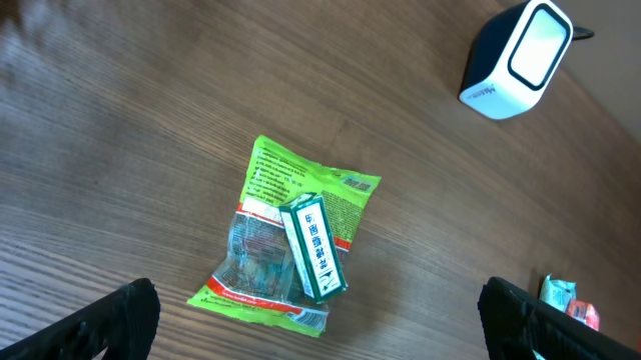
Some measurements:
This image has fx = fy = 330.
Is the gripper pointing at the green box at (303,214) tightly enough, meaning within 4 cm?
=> nope
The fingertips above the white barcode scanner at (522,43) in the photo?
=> Nope.
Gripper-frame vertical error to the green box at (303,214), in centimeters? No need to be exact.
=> It's 8 cm down in the gripper's frame.
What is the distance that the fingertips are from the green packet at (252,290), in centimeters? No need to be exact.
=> My estimate: 20 cm.
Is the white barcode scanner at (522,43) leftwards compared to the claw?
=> nope
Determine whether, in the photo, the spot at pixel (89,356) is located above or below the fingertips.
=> The spot at pixel (89,356) appears below the fingertips in the photo.
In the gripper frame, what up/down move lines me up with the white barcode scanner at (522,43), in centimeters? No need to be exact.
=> The gripper should go 5 cm up.
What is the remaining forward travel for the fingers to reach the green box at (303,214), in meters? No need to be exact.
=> 0.17 m along the approach axis.
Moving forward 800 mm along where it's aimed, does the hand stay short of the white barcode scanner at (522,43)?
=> nope
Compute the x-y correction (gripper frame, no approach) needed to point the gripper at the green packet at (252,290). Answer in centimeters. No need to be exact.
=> It's 6 cm left and 14 cm down.
